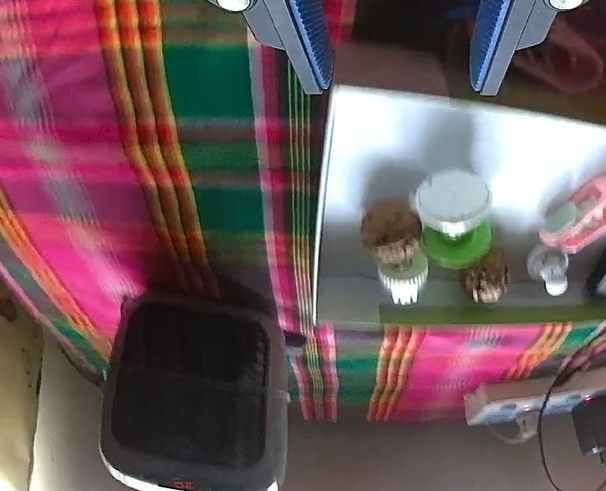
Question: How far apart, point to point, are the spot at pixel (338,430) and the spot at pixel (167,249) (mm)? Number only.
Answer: 419

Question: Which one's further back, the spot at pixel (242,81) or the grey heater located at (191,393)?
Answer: grey heater located at (191,393)

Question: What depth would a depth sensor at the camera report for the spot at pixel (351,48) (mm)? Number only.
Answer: 143

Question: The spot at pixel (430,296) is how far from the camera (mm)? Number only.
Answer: 246

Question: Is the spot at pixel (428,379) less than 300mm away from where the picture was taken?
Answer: Nope

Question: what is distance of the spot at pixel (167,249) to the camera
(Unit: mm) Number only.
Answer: 257

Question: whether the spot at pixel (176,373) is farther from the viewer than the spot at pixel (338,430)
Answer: Nope

